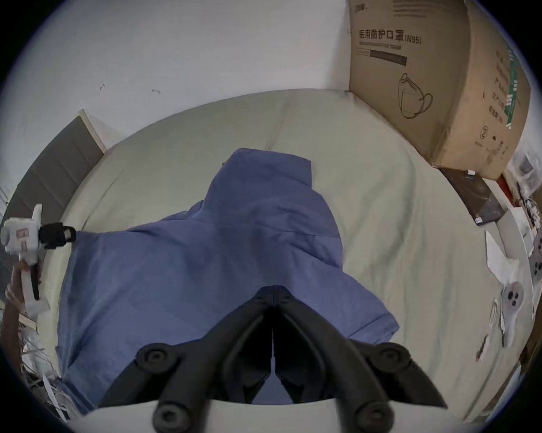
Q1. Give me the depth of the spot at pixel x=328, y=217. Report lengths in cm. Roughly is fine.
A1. approx. 19 cm

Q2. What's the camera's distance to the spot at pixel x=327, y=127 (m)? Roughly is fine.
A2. approx. 0.35 m

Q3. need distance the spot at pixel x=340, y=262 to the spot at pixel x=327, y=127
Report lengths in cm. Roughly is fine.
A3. approx. 32 cm

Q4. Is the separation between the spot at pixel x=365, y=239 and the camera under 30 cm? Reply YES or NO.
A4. YES

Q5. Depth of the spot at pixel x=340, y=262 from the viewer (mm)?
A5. approx. 168 mm

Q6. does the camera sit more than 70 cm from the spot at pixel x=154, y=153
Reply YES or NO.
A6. NO

